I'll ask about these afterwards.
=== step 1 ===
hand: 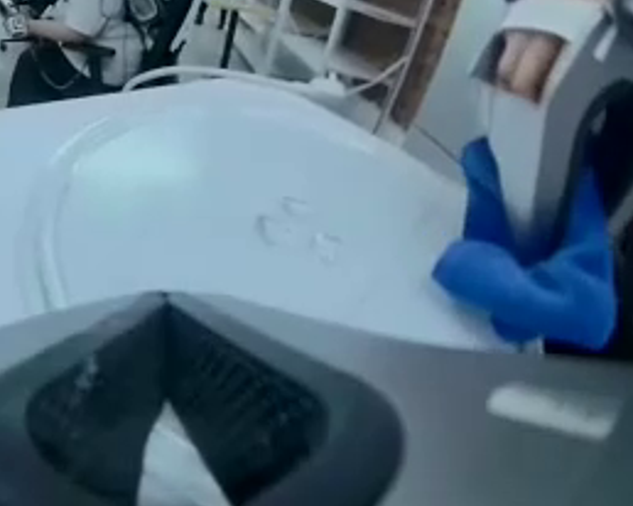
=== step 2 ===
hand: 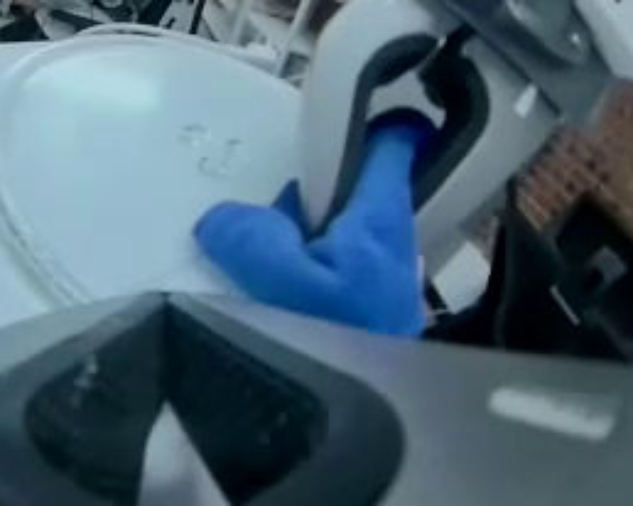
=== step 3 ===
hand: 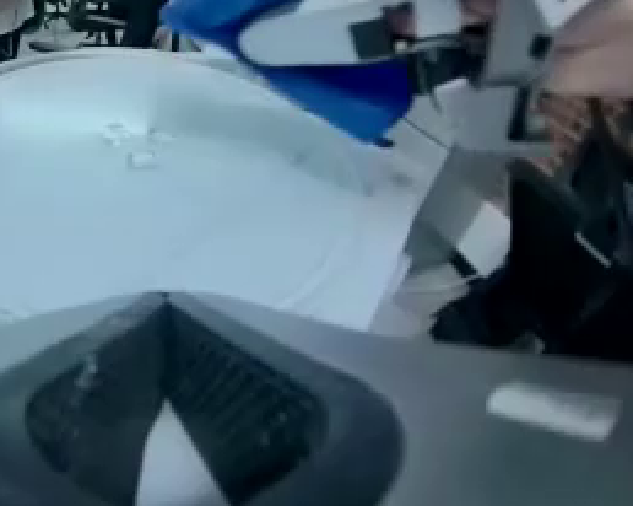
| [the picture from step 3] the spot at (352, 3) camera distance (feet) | 0.5 |
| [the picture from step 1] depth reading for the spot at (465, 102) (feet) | 4.5 |
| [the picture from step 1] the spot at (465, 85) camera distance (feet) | 4.4 |
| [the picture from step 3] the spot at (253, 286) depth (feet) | 0.5 |
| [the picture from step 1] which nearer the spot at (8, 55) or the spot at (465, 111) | spot at (465, 111) |
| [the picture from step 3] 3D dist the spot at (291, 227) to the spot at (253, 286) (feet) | 0.1 |
